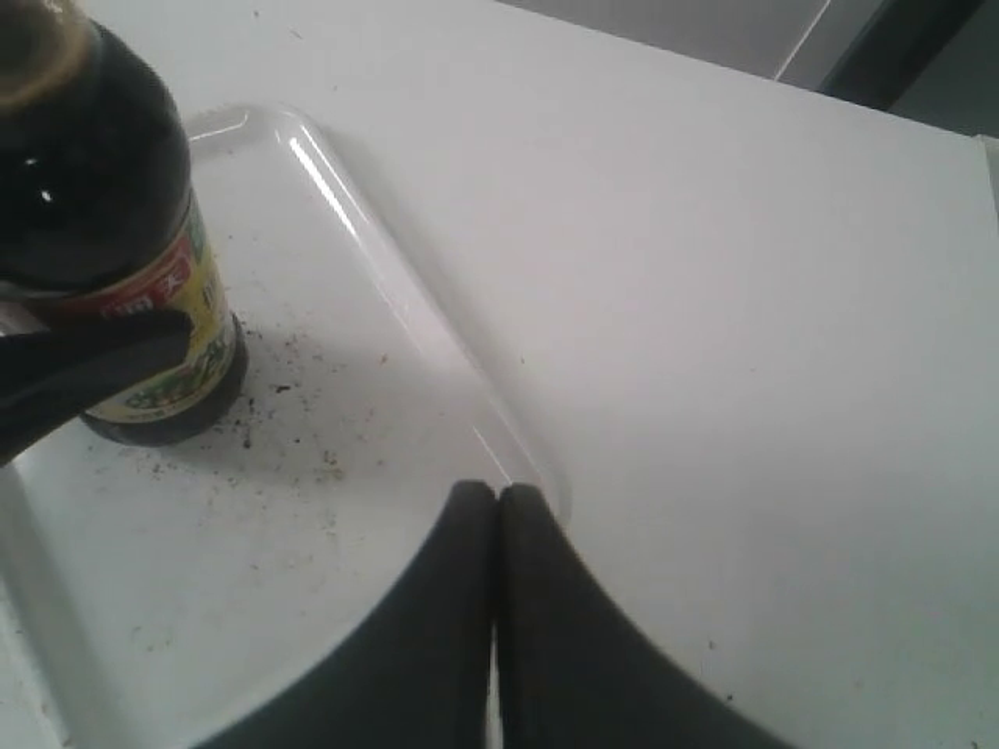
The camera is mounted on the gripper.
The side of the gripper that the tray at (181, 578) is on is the left.
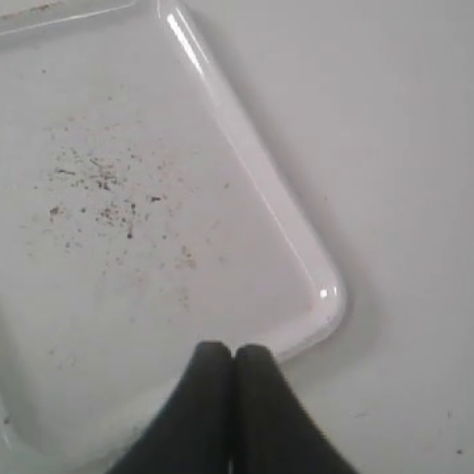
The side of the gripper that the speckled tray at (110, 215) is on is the left.
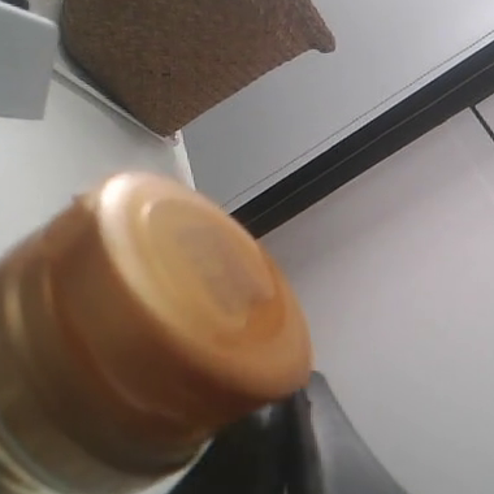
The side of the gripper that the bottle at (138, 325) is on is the left.
